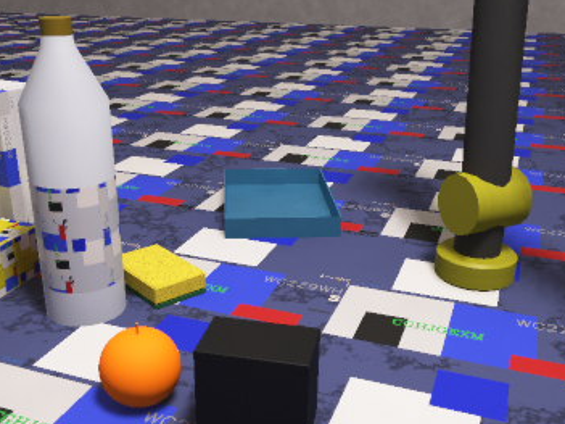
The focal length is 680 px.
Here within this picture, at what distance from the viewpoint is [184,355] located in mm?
670

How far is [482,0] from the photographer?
749mm

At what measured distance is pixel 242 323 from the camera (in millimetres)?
563

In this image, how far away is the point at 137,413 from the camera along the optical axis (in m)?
0.581

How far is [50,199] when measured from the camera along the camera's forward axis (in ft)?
2.194

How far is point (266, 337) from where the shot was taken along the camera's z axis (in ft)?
1.777

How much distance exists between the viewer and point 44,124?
64.3 cm

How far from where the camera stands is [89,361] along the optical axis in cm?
65.5

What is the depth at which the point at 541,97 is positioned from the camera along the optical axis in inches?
76.15
